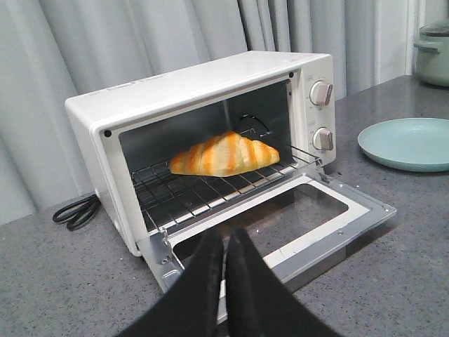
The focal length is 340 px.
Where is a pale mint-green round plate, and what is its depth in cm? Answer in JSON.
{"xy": [407, 144], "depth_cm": 63.7}
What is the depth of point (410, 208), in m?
0.476
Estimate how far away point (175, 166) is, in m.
0.491
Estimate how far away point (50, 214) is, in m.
0.627
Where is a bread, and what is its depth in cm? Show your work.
Pixel: (228, 154)
Opposite edges: (170, 168), (266, 144)
Apparent size = sqrt((266 - 170)**2 + (168 - 144)**2) = 99 px
Real size ~ 14.1 cm
Distance from the camera = focal length * real size / apparent size = 340 * 14.1 / 99 = 48.4 cm
